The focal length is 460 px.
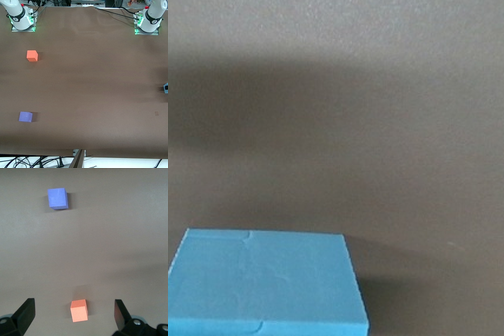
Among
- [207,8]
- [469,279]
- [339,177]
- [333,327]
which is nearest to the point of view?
[333,327]

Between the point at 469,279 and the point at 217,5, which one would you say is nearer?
the point at 217,5

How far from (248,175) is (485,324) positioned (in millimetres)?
122

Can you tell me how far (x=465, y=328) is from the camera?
202 mm

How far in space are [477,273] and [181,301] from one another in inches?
4.84

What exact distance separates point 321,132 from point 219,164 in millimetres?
39

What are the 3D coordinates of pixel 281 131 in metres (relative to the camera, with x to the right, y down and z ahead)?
(-0.020, -0.013, 0.165)

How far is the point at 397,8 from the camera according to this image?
0.156 meters

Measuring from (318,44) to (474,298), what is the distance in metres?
0.124

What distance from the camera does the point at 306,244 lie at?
0.167m

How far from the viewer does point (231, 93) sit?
15.9cm

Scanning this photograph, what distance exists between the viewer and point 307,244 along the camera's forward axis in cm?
16.7

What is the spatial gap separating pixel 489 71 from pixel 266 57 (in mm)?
79

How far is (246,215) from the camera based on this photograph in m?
0.173

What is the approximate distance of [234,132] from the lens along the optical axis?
0.535 ft

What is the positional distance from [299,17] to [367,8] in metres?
0.023

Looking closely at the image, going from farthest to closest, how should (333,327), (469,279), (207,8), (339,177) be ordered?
1. (469,279)
2. (339,177)
3. (207,8)
4. (333,327)

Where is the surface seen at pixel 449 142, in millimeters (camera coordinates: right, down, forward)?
(42, -10, 174)

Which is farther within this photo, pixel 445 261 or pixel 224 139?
pixel 445 261

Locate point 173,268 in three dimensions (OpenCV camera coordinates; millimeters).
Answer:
(-52, 32, 142)

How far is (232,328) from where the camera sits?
0.394 ft

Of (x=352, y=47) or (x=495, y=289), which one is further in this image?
(x=495, y=289)

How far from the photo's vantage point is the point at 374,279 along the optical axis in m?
0.189
